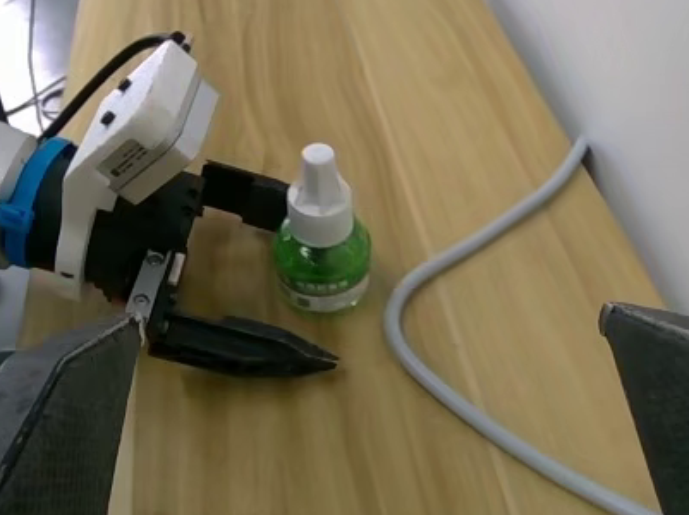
Q1. What depth would a depth sensor at the camera report for the bottle at <322, 251>? Roughly is fine. Reply in plain English.
A1. 289 mm, roughly.

Q2. So which is further, the point at <368, 181> or the point at <423, 33>? Reply in plain English.
A2. Probably the point at <423, 33>.

Q3. Depth reading at the point at <550, 208>? Roughly is fine. Reply in plain English.
A3. The point at <550, 208> sits about 362 mm away.

Q4. For this photo, is the point at <64, 424> or the point at <90, 177> closer to the camera? Reply in plain English.
A4. The closer one is the point at <64, 424>.

Q5. Tell me the distance between the camera and the point at <141, 67>. Roughly is fine. Reply in plain English.
A5. Looks like 246 mm.

Q6. What distance is the point at <170, 227> from the camera at? Roughly is fine. Reply in plain English.
A6. Around 272 mm.

Q7. distance the bottle at <322, 251> and the point at <550, 208>
Roughly is fine. Reply in plain English.
A7. It comes to 142 mm.

